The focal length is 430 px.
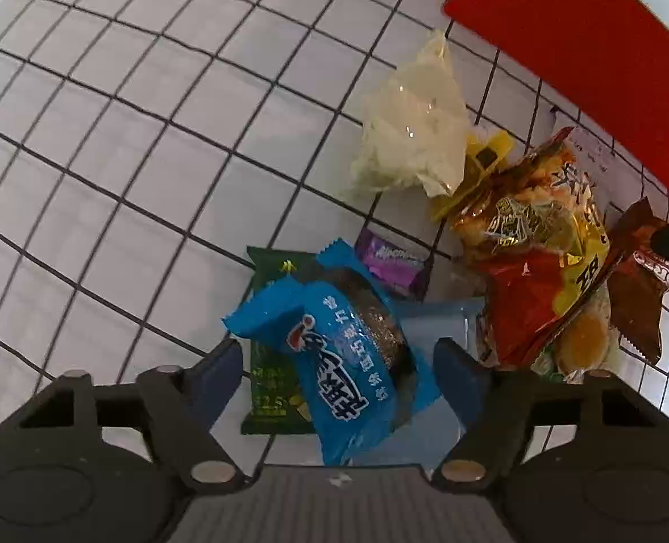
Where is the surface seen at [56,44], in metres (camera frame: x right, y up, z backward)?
(-0.174, 0.138, -0.194)

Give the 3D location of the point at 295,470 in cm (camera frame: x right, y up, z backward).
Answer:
(-0.6, -3.2, -6.3)

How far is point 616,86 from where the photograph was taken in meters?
0.215

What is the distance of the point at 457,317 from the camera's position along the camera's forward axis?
0.195 m

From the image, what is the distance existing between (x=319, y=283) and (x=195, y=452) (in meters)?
0.100

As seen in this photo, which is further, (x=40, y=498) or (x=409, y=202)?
(x=409, y=202)

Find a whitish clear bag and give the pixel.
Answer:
(417,128)

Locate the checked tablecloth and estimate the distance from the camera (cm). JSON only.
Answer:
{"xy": [116, 94], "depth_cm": 20.0}

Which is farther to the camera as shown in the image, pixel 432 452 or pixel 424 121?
pixel 432 452

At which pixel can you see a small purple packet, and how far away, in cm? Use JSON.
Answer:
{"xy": [394, 261], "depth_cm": 21.3}

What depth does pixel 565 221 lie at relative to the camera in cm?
16.9

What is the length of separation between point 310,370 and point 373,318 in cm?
3.1

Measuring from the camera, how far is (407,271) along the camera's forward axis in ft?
0.705

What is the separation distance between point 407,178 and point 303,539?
0.485 ft

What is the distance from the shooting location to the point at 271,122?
0.708 feet

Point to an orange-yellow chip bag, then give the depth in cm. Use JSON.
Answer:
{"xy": [542, 264], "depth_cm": 17.6}

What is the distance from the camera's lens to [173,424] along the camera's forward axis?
0.242ft

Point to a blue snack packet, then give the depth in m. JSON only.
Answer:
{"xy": [343, 355], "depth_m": 0.148}

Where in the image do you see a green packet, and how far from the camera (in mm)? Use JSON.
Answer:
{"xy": [269, 377], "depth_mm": 186}

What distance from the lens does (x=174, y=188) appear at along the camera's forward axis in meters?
0.203

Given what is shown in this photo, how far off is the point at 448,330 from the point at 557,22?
194 mm

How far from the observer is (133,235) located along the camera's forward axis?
0.197 metres

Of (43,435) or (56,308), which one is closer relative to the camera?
(43,435)
